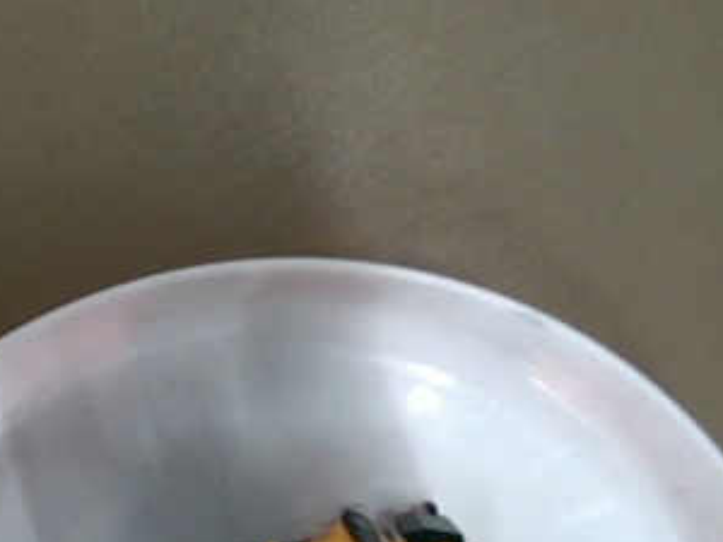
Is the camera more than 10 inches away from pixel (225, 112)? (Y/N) N.
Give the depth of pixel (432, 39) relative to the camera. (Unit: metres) About 0.168 metres.
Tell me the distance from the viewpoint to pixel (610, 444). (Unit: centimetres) About 16.8 centimetres.
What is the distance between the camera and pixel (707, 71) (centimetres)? About 17.5 centimetres.
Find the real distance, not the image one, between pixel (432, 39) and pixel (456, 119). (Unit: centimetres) About 1.4 centimetres.
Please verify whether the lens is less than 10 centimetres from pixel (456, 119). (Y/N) N.
